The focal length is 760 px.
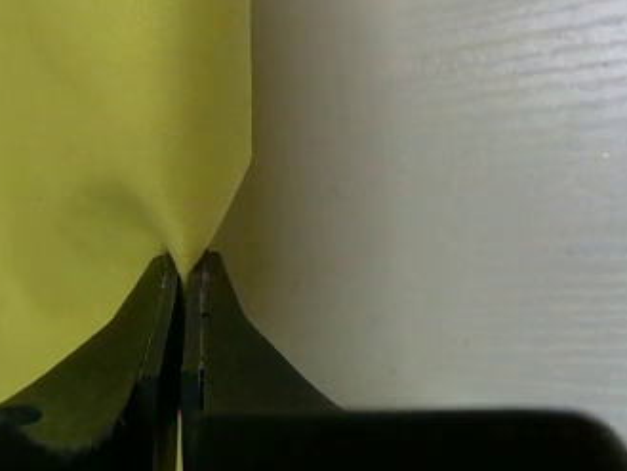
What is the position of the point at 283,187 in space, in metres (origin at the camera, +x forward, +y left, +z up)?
(0.236, 0.010, 0.015)

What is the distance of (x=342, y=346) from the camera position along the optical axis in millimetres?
227

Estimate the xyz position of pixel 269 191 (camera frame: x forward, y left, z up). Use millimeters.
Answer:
(237, 14, 14)

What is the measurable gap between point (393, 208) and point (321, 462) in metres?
0.192

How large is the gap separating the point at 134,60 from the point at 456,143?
0.358 feet

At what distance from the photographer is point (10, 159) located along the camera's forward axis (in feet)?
0.541

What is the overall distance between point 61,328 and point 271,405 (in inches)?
3.96

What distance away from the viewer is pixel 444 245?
218 millimetres

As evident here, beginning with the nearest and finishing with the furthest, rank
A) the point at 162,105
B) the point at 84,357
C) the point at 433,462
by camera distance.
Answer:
the point at 433,462 → the point at 84,357 → the point at 162,105

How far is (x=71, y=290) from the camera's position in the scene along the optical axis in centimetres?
15.9

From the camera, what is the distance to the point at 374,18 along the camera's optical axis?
22.7cm

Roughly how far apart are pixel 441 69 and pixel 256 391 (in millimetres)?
158

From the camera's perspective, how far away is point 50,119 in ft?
0.502

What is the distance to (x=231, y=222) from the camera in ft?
0.794

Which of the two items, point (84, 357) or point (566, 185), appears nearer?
point (84, 357)

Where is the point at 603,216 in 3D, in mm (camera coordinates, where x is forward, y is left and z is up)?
(204, -74, 5)

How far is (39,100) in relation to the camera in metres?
0.155

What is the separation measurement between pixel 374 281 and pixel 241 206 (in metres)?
0.049

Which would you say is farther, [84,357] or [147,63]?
[147,63]

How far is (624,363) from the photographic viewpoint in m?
0.201

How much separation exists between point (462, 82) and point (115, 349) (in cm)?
15.2

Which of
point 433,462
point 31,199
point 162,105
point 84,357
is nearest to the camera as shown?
point 433,462

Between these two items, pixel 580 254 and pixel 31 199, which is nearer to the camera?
pixel 31 199
